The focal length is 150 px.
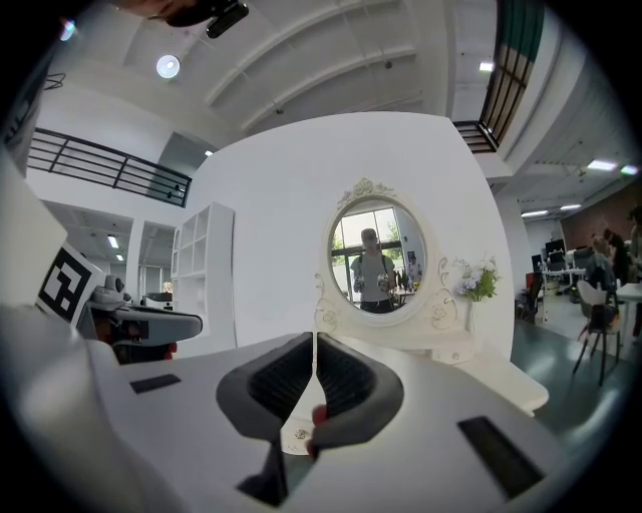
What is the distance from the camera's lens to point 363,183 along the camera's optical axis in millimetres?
709

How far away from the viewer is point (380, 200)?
0.691 meters

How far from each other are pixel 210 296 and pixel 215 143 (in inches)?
153.62

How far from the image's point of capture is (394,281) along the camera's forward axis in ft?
2.081

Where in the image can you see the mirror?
[378, 255]

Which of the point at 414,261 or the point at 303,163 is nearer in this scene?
the point at 414,261

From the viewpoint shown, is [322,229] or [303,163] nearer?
[322,229]

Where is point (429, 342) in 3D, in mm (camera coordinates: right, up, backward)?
(441, -332, -471)

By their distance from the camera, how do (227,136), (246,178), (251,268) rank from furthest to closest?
(227,136) → (246,178) → (251,268)

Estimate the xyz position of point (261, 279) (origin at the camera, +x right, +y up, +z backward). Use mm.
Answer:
(-364, -137, -941)

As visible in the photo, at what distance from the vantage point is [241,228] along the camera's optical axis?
112.0 centimetres

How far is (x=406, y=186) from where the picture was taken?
633 mm

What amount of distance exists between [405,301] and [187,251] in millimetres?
1926

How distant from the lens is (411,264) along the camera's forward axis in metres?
0.612

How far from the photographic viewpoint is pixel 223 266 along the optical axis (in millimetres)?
1143

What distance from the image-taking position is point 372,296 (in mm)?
664

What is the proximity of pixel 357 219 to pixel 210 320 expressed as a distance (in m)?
1.273

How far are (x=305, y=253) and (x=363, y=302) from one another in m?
0.387
